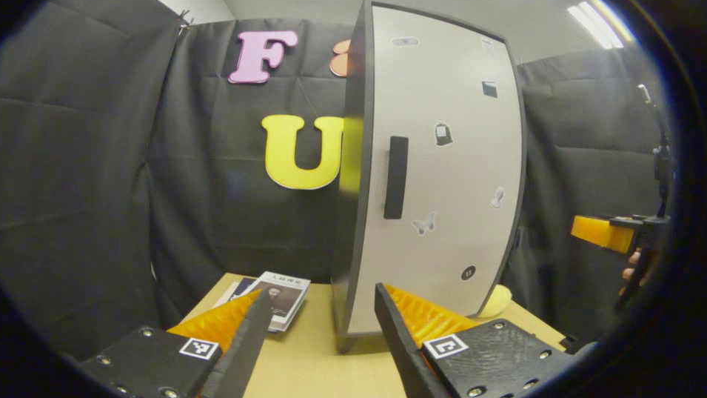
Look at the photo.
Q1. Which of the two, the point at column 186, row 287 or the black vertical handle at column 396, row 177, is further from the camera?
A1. point at column 186, row 287

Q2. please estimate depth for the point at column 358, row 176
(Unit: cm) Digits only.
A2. 43

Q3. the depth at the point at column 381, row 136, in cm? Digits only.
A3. 40

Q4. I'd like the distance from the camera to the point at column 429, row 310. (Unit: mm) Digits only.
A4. 119

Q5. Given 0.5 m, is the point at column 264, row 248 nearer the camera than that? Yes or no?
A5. no

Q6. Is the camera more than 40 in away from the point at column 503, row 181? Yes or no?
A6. no

